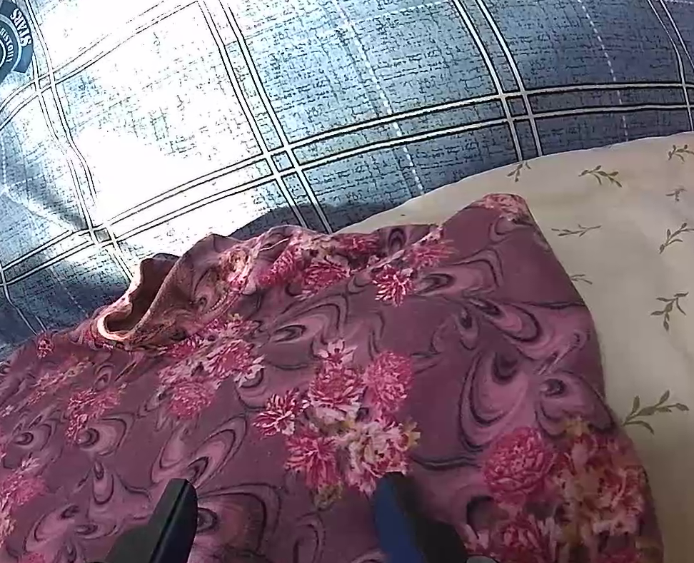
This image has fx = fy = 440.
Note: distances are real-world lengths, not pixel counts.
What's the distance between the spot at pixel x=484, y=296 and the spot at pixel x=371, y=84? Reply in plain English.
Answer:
Measured point to point, the spot at pixel x=484, y=296 and the spot at pixel x=371, y=84 are 166 millimeters apart.
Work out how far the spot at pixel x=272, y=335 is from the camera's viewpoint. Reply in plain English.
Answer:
Seen from the camera, the spot at pixel x=272, y=335 lies at a depth of 184 millimeters.
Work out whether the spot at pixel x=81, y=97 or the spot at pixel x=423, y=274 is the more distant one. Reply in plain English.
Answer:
As for the spot at pixel x=81, y=97 and the spot at pixel x=423, y=274, the farther away is the spot at pixel x=81, y=97.
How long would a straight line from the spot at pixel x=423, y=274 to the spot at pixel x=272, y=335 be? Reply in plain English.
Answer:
Between the spot at pixel x=423, y=274 and the spot at pixel x=272, y=335, the distance is 68 millimeters.
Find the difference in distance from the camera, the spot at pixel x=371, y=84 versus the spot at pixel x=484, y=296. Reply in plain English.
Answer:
How much farther the spot at pixel x=371, y=84 is than the spot at pixel x=484, y=296 from the camera: 105 millimeters.
